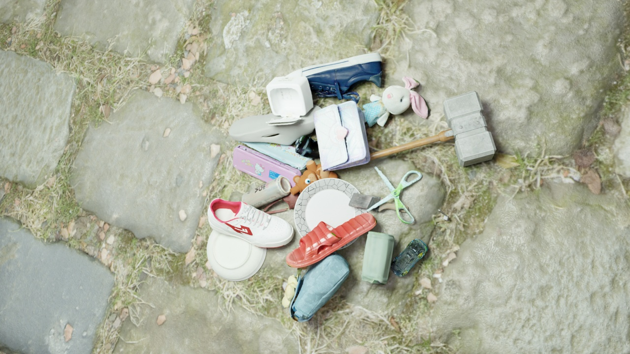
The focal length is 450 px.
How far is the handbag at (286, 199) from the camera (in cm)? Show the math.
Opposite edges: (263, 210), (299, 194)
Real size ≈ 10.6 cm
Apparent size = √((299 − 263)² + (210 − 194)²) = 39 px
Depth = focal length × real size / apparent size = 450 × 10.6 / 39 = 122.3 cm
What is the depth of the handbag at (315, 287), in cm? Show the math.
Opposite edges: (345, 259), (290, 315)
Real size ≈ 19.6 cm
Apparent size = √((345 − 290)² + (315 − 259)²) = 78 px
Depth = focal length × real size / apparent size = 450 × 19.6 / 78 = 113.1 cm
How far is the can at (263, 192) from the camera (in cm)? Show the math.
Opposite edges: (242, 201), (288, 180)
Real size ≈ 13.8 cm
Apparent size = √((288 − 242)² + (201 − 180)²) = 51 px
Depth = focal length × real size / apparent size = 450 × 13.8 / 51 = 121.8 cm
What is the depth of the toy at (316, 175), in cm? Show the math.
Opposite edges: (290, 193), (336, 173)
Real size ≈ 13.2 cm
Apparent size = √((336 − 290)² + (193 − 173)²) = 50 px
Depth = focal length × real size / apparent size = 450 × 13.2 / 50 = 118.8 cm
